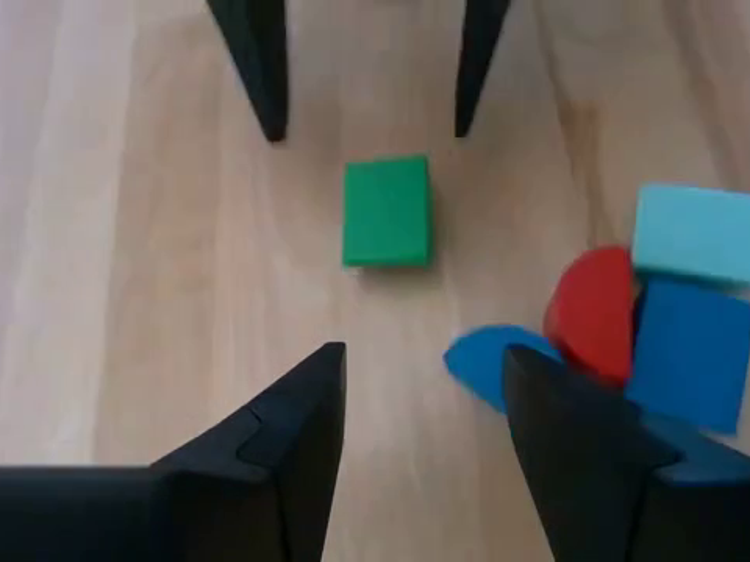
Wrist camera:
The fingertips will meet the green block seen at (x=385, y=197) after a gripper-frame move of 0.008 m to the left, 0.025 m up and 0.075 m forward.
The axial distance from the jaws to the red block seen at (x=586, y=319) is 0.031 m.
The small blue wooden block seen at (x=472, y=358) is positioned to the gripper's right.
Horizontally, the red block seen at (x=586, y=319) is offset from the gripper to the right.
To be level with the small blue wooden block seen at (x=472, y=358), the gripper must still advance 0.030 m.
